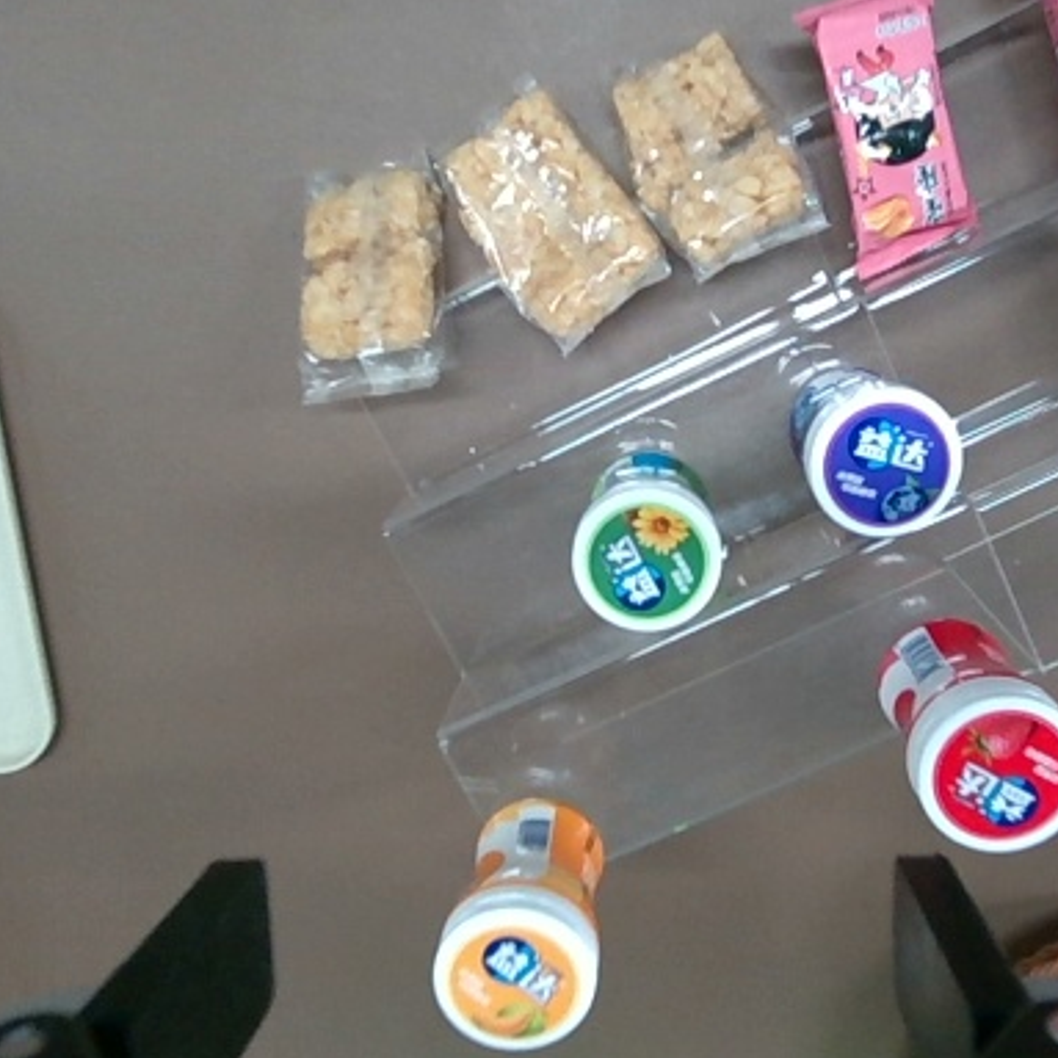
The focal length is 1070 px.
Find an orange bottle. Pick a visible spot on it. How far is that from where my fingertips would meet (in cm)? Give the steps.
Where the fingertips would meet: at (592, 868), depth ~ 15.5 cm
Orange bottle: at (520, 926), depth ~ 34.7 cm
Forward = object depth - fingertip depth = 34.7 - 15.5 = 19.2 cm
Right of the fingertips ~ -3.5 cm
Down from the fingertips ~ 8.6 cm
Distance = sqrt(forward**2 + right**2 + down**2) = sqrt(19.2**2 + (-3.5)**2 + 8.6**2) = 21.3 cm
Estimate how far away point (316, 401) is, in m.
0.492
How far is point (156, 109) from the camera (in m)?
0.518
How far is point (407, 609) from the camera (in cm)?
56.7
